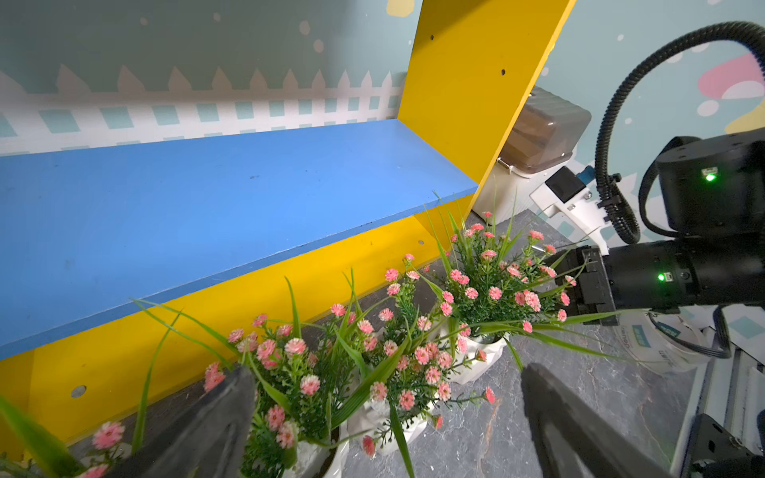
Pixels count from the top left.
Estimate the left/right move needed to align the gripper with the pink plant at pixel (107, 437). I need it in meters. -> Left 0.136 m.
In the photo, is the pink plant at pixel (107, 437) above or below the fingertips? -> Below.
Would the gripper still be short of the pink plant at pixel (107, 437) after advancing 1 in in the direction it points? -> Nope.
